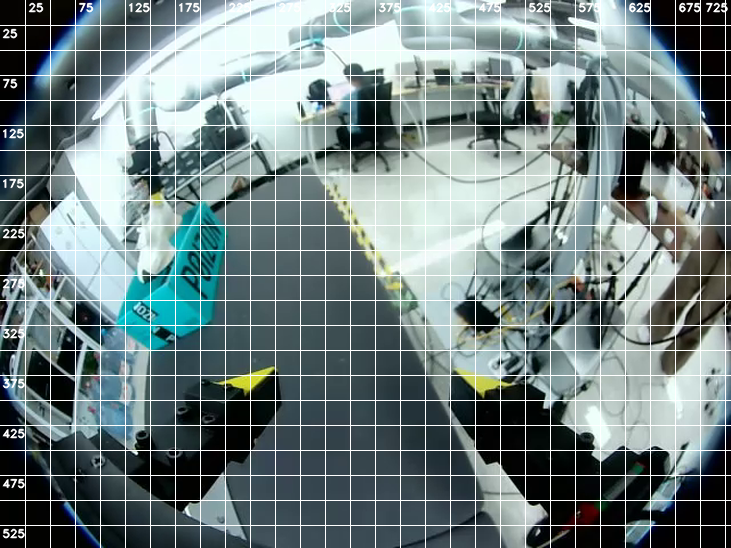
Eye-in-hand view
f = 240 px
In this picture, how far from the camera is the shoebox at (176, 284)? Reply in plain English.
It's roughly 40.9 cm from the lens.

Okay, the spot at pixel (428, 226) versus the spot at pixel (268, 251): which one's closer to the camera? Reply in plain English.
The spot at pixel (268, 251), it seems.

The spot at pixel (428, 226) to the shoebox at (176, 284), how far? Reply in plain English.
~159.0 cm

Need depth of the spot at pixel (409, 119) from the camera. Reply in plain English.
Looks like 297.7 cm.

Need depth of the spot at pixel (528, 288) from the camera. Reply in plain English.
98.3 cm, roughly.

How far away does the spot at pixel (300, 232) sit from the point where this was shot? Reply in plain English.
That's 63.1 cm.

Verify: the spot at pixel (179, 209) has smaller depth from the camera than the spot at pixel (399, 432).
no

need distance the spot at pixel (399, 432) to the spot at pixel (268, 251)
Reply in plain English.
I'd say 53.3 cm.

